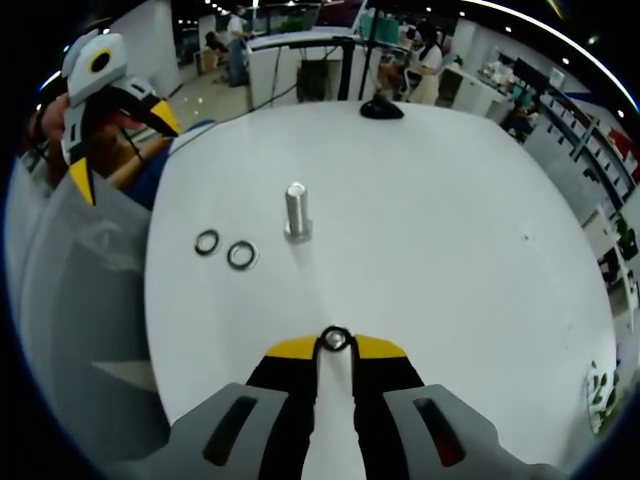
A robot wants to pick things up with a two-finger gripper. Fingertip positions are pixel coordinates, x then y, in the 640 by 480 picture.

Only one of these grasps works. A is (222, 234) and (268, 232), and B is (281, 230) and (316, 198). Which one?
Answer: B

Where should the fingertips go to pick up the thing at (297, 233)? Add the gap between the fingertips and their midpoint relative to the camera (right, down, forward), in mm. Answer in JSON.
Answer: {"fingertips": [[281, 225], [313, 201]], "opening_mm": 43, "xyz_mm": [-28, -30, 203]}

